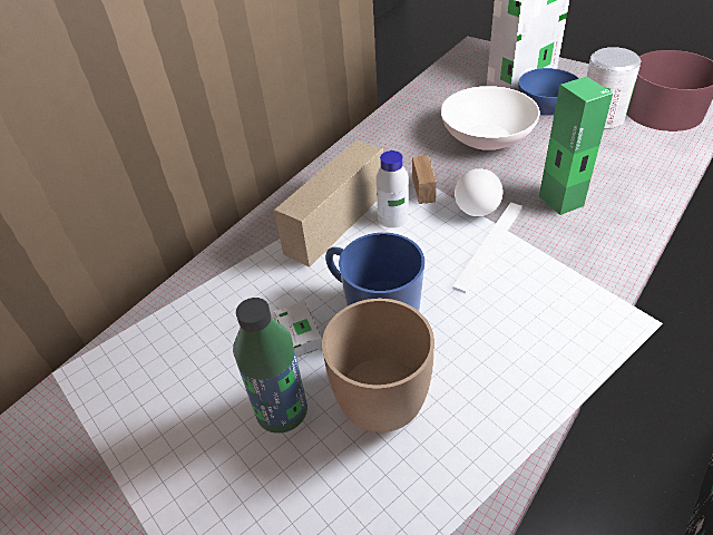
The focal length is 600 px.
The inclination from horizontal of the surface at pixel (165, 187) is 90 deg.
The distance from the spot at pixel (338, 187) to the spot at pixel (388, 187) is 68 mm.
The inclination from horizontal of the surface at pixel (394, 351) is 79 deg.
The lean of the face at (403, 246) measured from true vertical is 4 deg.
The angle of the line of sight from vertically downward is 45 deg.
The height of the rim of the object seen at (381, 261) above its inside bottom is 77 mm.
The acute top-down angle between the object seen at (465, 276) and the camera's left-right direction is 58 deg.
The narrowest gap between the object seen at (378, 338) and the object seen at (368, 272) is 20 mm.
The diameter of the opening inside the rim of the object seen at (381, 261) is 92 mm.
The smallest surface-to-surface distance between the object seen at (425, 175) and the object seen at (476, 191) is 29 mm.
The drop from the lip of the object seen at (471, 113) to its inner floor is 49 mm.
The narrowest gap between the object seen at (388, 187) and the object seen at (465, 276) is 114 mm.
